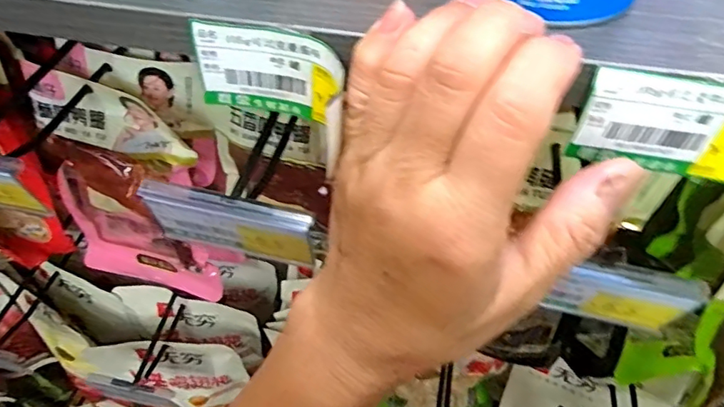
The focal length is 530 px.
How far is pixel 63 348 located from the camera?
0.634m

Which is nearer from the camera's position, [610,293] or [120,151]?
[610,293]

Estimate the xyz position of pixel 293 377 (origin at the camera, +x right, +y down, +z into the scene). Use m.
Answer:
(-0.027, 0.069, 0.212)

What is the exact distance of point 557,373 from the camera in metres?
0.536

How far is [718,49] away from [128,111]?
13.87 inches

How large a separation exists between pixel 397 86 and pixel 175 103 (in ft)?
0.965

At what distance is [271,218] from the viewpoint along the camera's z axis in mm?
245

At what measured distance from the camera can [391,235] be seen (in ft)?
0.540

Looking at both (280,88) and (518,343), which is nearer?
(280,88)

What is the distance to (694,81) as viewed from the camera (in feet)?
0.537

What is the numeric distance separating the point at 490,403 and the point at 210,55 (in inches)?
22.64

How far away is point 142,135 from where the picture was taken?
39.5 centimetres

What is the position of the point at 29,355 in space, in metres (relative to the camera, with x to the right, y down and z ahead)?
(-0.462, 0.211, 0.741)

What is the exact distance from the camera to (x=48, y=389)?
0.878 meters

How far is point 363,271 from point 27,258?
502mm

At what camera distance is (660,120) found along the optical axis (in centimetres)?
17.5

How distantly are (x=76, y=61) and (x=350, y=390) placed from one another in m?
0.348

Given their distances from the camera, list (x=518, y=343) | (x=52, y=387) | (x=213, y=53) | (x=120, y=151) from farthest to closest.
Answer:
(x=52, y=387) > (x=518, y=343) > (x=120, y=151) > (x=213, y=53)

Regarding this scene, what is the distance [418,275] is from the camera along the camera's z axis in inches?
6.50

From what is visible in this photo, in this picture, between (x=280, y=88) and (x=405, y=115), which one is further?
(x=280, y=88)

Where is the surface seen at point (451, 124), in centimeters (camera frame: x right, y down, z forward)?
(2.5, -2.2, 15.1)

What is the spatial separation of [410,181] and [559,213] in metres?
0.052

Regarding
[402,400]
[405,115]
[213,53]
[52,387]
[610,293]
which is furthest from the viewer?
[52,387]
